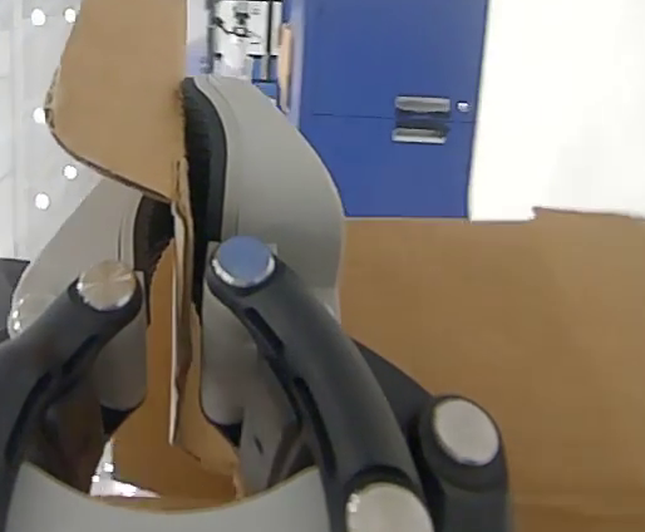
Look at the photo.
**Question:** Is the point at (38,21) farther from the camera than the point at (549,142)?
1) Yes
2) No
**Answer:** 1

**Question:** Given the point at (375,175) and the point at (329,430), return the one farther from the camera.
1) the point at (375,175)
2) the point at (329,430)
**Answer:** 1

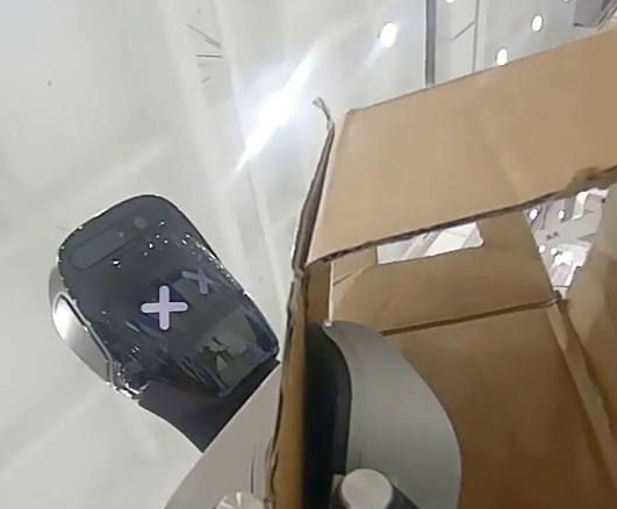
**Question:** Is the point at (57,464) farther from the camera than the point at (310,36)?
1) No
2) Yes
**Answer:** 1

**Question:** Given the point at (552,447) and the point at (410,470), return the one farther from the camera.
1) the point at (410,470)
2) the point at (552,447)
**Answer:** 2

